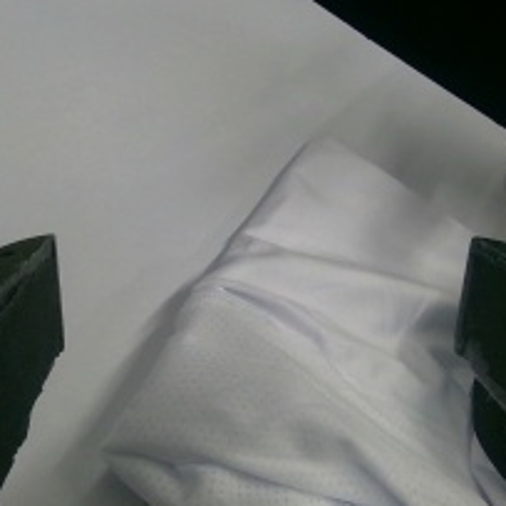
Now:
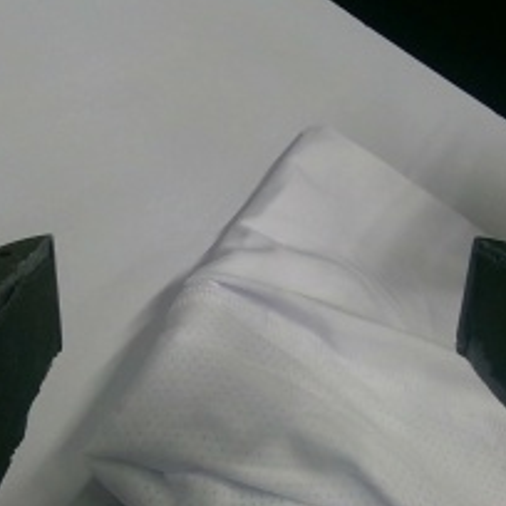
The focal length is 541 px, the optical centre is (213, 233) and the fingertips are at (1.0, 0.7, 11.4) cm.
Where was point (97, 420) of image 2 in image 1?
[113, 416]
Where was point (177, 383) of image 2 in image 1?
[186, 380]
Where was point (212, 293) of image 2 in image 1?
[217, 298]
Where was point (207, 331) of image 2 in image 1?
[213, 333]
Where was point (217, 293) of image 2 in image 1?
[222, 298]
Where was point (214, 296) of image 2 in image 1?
[220, 301]
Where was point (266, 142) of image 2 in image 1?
[271, 154]
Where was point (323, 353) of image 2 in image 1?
[324, 354]
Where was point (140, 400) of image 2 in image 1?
[151, 397]
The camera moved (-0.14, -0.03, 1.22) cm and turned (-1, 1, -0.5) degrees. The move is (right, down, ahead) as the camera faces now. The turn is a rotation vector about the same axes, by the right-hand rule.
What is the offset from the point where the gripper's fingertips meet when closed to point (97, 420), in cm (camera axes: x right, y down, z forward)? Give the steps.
Match in image 1: (113, 416)
Lens distortion: small
Corrected for the turn = (113, 416) rotated by (1, -1, 0.5) degrees = (102, 405)
Shift in y = 405 - 420 = -15 px
Pixels from centre = 405 - 233 = 172 px
Depth = (focal length * move down - pixels from centre * move ahead) / shift = (541 * (-0.03) - 172 * 1.22) / (-15) = (-16.23 - 209.84) / (-15) = -226.07 / (-15) = 15.1 cm
Right of the camera = (x - centre x) * depth / focal length = (97 - 213) * 15.1 / 541 = -3.2 cm
Down from the camera = (y - centre y) * depth / focal length = (420 - 233) * 15.1 / 541 = 5.2 cm
From the fingertips = (right, down, depth) - fingertips = (-3.2, 5.2, 15.1) - (1.0, 0.7, 11.4) = (-4.2, 4.5, 3.7) cm
Between the fingers? no
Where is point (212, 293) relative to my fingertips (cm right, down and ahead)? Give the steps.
Match in image 1: (217, 298)
Lens distortion: small
Corrected for the turn = (217, 298) rotated by (1, -1, 0.5) degrees = (207, 288)
Shift in x = 207 - 212 = -5 px, too small to triangulate
Depth by eye: about 17.4 cm
Right of the camera = (x - centre x) * depth / focal length = (212 - 213) * 17.4 / 541 = 0.0 cm
Down from the camera = (y - centre y) * depth / focal length = (293 - 233) * 17.4 / 541 = 1.9 cm
From the fingertips = (right, down, depth) - fingertips = (0.0, 1.9, 17.4) - (1.0, 0.7, 11.4) = (-1.0, 1.2, 6.0) cm
Between the fingers? no
